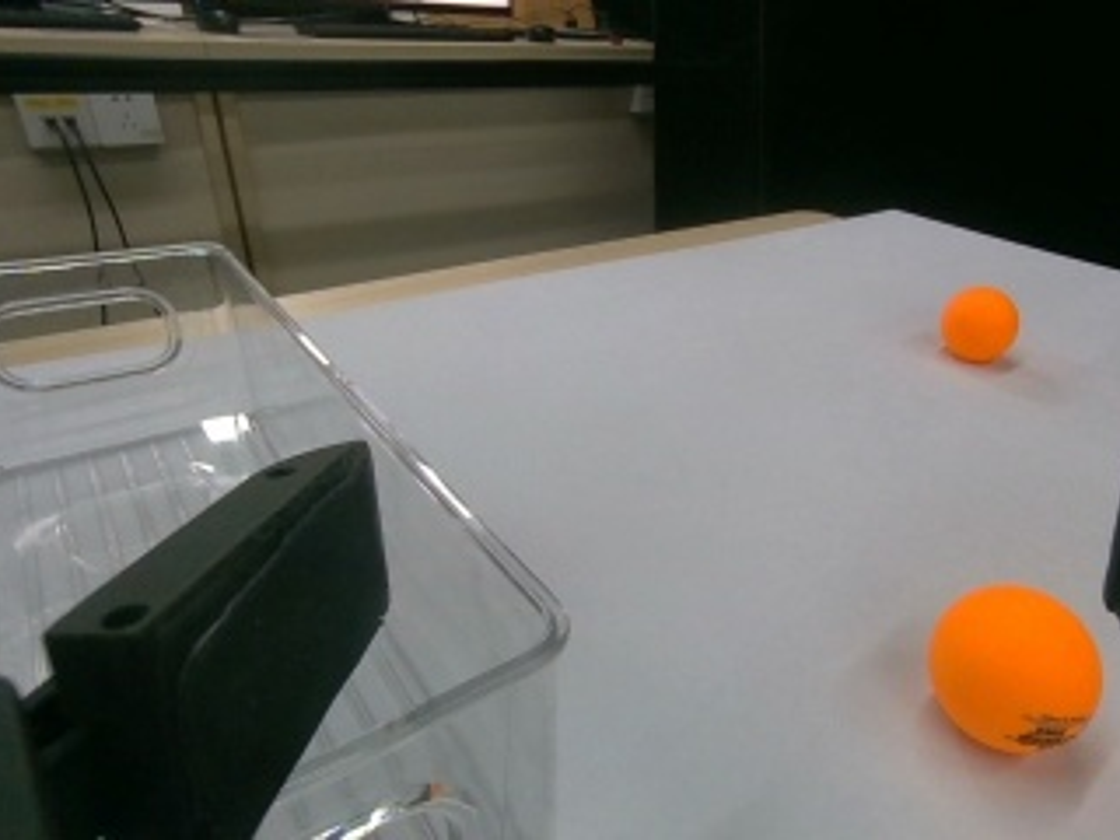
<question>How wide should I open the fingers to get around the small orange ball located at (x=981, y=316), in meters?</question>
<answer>Around 0.036 metres</answer>
